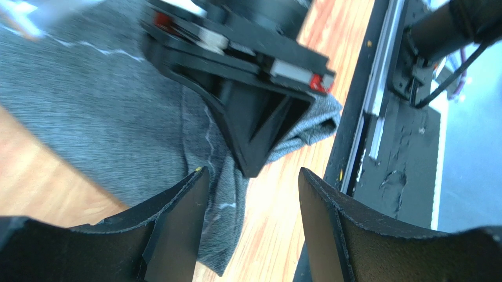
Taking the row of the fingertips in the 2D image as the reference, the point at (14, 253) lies below it.
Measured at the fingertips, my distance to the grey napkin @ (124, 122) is 11.0 cm.
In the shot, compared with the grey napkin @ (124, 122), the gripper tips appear lower.
